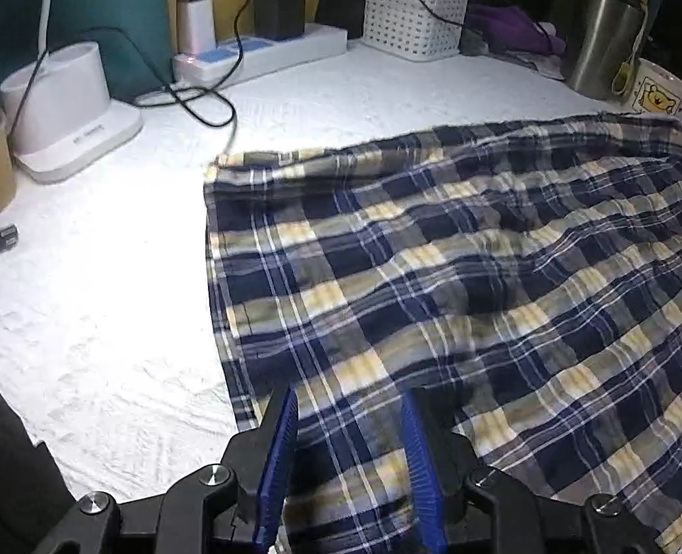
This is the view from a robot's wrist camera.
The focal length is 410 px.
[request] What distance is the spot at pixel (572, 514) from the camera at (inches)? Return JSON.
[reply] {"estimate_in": 2.6}
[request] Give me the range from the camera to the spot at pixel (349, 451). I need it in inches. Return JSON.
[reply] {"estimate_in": 5.1}
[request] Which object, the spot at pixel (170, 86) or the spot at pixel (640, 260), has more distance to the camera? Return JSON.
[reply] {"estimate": "spot at pixel (170, 86)"}
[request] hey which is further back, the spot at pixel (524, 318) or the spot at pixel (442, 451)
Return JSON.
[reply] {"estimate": "spot at pixel (524, 318)"}
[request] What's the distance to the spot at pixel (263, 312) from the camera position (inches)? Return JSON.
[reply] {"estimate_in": 6.8}
